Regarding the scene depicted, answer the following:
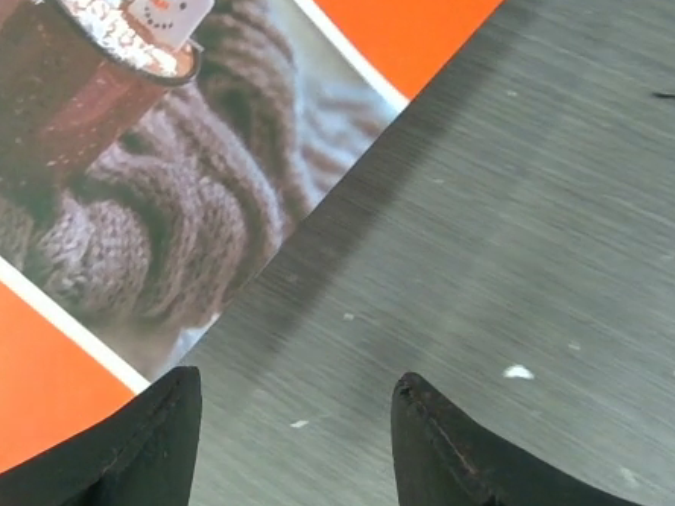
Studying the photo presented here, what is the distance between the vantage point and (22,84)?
0.646 ft

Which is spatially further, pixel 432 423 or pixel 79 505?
pixel 432 423

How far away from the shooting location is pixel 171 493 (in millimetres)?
112

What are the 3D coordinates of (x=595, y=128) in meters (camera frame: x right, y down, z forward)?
(0.117, -0.056, 0.310)

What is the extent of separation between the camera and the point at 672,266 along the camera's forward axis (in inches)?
11.59

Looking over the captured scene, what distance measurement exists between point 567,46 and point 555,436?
0.591ft

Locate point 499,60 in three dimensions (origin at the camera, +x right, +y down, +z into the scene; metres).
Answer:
(0.077, -0.091, 0.324)

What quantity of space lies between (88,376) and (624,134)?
0.820 ft

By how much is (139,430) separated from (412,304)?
22.5 centimetres

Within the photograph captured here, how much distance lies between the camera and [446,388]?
12.11 inches

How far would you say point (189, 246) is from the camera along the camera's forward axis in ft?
0.725

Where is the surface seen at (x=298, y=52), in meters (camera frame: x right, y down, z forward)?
(-0.014, -0.069, 0.232)

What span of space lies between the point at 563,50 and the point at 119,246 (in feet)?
0.738

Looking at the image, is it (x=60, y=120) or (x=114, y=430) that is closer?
(x=114, y=430)

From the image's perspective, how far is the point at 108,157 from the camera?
0.208 m

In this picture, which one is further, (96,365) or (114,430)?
(96,365)

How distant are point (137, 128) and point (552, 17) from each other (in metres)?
0.210

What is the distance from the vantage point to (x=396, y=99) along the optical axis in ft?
0.808

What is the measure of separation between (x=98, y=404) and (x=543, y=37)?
0.257m

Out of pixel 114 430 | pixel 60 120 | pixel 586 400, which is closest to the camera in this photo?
pixel 114 430

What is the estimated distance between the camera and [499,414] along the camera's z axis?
0.301m

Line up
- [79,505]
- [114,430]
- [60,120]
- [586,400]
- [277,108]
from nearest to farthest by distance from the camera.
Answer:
[79,505] < [114,430] < [60,120] < [277,108] < [586,400]

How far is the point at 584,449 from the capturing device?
0.291m
